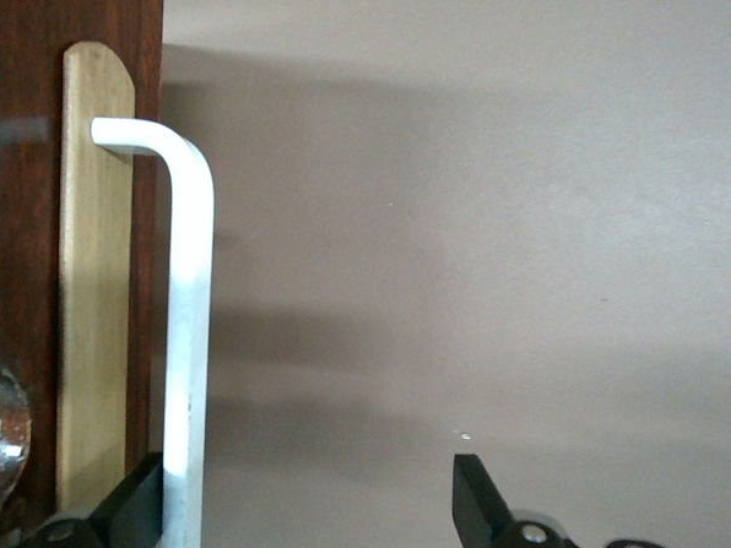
**How far is the white handle at pixel 188,354 from the end effector fingertips? Use centimetres. Reply in plain English.**
approx 6.7 cm

